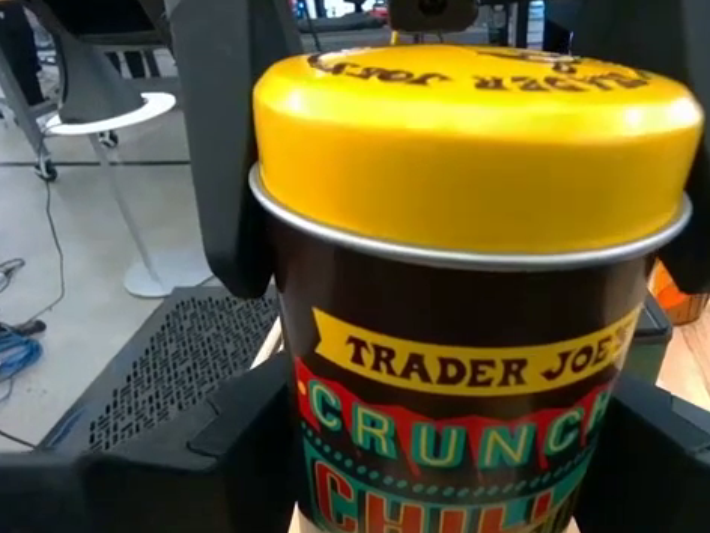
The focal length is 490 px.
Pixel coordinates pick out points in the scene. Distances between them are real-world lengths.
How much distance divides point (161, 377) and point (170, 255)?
5.036ft

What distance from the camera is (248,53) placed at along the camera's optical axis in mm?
65

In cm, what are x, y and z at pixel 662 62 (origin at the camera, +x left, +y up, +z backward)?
(-4.0, 2.7, -6.1)

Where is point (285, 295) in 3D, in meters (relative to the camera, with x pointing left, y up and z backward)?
(0.009, -0.004, -0.063)

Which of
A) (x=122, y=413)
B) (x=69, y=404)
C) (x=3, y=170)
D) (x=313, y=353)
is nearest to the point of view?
(x=313, y=353)

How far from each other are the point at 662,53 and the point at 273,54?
53 mm

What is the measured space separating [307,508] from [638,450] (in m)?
0.05

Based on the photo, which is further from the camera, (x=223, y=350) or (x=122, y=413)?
(x=223, y=350)

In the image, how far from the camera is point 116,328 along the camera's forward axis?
1813 millimetres

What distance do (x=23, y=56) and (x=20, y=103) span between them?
279 millimetres

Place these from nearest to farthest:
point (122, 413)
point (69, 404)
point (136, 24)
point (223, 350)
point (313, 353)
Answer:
point (313, 353)
point (136, 24)
point (122, 413)
point (223, 350)
point (69, 404)

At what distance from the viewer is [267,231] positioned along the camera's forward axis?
0.205ft

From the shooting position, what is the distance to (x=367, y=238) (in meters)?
0.05

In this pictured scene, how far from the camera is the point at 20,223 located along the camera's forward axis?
2684mm

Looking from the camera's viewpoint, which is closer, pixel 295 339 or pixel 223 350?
pixel 295 339

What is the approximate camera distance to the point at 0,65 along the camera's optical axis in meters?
2.83

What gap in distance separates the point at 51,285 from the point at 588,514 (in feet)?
7.97

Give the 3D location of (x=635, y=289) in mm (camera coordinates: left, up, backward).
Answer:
(-33, -3, -54)

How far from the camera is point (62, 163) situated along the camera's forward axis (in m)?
3.41

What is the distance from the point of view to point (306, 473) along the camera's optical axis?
73 millimetres

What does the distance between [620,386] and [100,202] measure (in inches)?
122.59

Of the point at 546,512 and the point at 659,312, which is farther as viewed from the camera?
the point at 659,312

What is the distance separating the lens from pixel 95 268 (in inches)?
86.65
